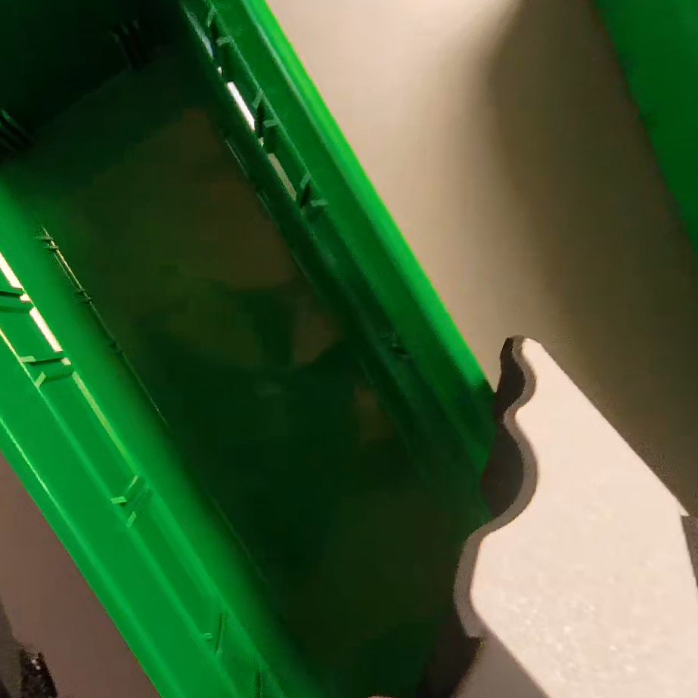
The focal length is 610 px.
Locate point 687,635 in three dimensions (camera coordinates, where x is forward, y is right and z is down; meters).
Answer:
(0.075, 0.036, 0.032)

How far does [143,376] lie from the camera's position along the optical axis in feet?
0.769

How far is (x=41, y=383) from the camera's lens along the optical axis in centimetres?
15.1

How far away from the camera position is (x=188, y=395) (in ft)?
0.784

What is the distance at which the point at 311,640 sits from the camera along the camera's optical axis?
0.253 metres

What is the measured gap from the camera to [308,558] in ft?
0.823

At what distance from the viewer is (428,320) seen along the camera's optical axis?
0.144 metres

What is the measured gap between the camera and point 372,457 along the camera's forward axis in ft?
0.826

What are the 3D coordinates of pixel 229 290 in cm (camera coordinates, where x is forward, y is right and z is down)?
(23.9, -4.9, -2.2)

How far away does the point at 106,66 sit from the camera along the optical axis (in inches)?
8.51

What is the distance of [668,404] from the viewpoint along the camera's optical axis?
28.4 cm

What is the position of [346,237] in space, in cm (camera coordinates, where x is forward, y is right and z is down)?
(15.7, -0.2, -2.7)

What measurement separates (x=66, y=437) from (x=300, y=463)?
116 mm
